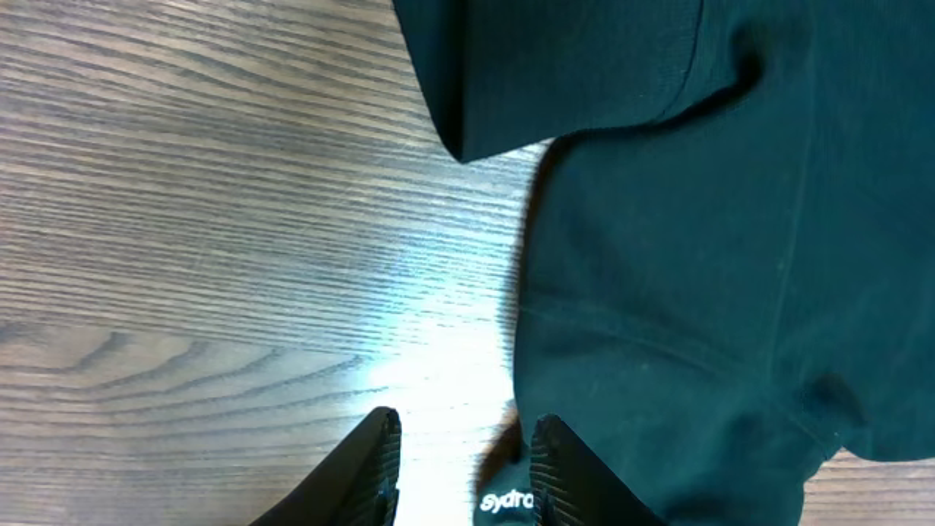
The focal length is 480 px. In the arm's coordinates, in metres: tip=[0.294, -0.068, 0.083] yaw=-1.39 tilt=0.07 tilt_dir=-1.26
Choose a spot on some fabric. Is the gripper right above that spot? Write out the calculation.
Fabric: at (725, 330)
Where the gripper would land: (450, 247)
Offset right in the picture ≈ 0.119 m
Offset up in the picture ≈ -0.041 m
Picture right, in the arm's axes = (cos(yaw), sin(yaw)) = (cos(-1.39), sin(-1.39)) = (0.180, -0.984)
Picture up, in the arm's axes = (-sin(yaw), cos(yaw)) = (0.984, 0.180)
Move = offset right * picture right + offset up * picture up = 0.119 * (0.180, -0.984) + (-0.041) * (0.984, 0.180) = (-0.019, -0.124) m
New position = tip + move = (0.294, -0.068) + (-0.019, -0.124) = (0.275, -0.192) m
Length of the move = sqrt((-0.019)^2 + (-0.124)^2) = 0.125 m
Lined up (within 0.02 m)? 0.125 >= 0.02, so no
